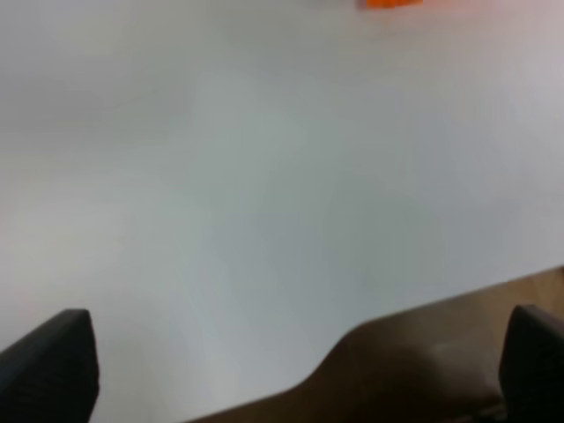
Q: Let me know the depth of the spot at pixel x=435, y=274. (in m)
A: 0.343 meters.
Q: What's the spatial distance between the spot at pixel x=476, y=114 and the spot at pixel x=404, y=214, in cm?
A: 9.3 centimeters.
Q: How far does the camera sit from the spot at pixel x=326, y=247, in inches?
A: 13.2 inches.
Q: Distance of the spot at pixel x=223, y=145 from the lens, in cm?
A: 35.0 centimeters.
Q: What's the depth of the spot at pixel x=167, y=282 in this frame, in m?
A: 0.320 meters.
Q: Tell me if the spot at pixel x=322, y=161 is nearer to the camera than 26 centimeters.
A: No.
